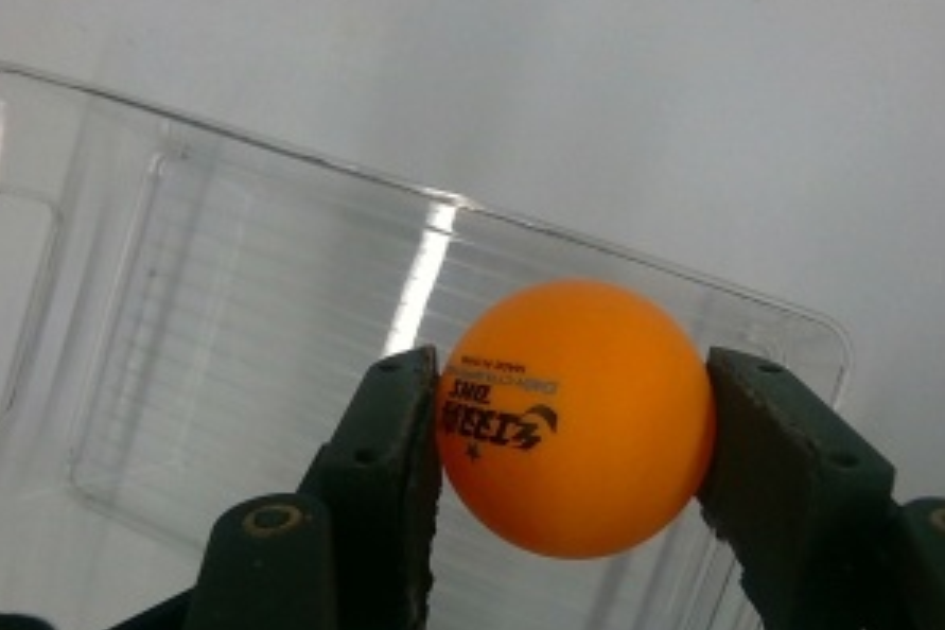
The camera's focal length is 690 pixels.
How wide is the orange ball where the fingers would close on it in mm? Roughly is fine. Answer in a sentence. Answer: It's about 33 millimeters across.
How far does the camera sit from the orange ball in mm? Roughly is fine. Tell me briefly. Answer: Around 75 millimeters.
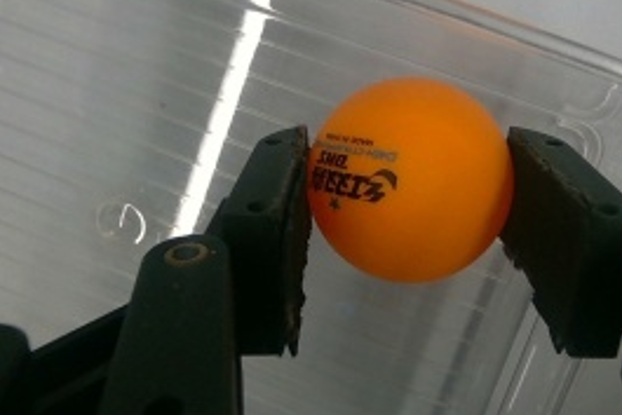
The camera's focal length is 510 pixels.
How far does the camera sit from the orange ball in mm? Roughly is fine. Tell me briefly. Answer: Around 74 millimeters.
